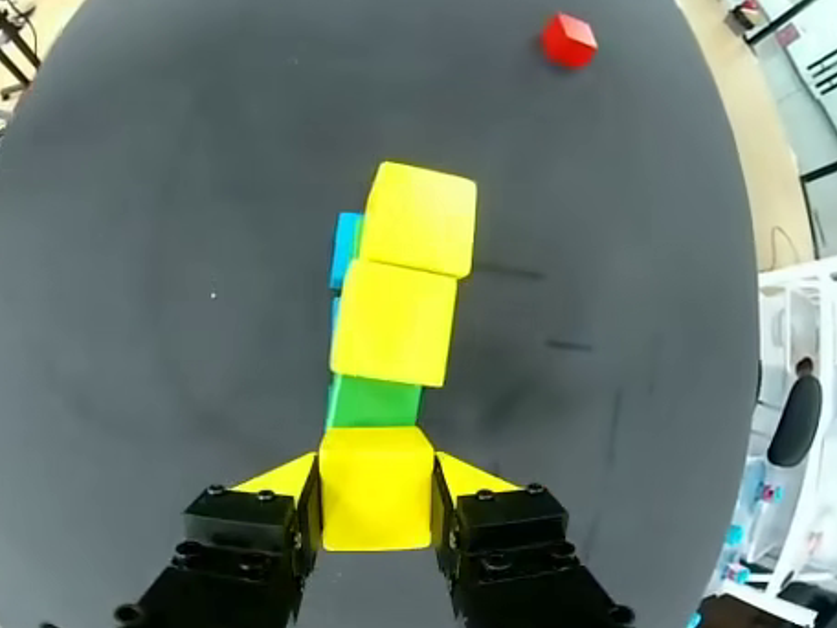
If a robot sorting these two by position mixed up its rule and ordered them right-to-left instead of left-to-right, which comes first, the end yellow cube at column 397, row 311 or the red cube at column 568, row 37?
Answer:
the red cube
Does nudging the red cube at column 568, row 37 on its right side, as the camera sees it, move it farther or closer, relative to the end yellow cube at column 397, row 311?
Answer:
closer
